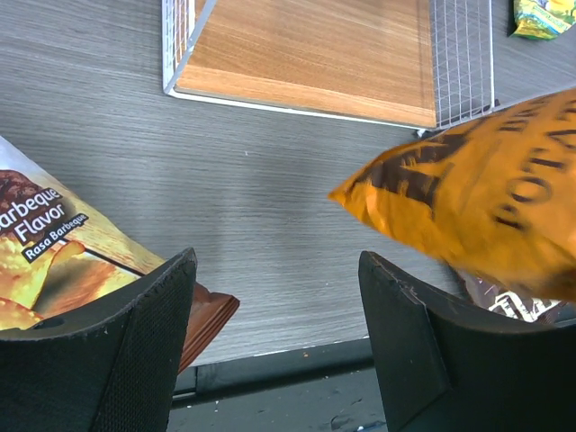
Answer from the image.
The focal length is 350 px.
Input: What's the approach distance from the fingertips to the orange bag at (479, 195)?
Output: 0.6in
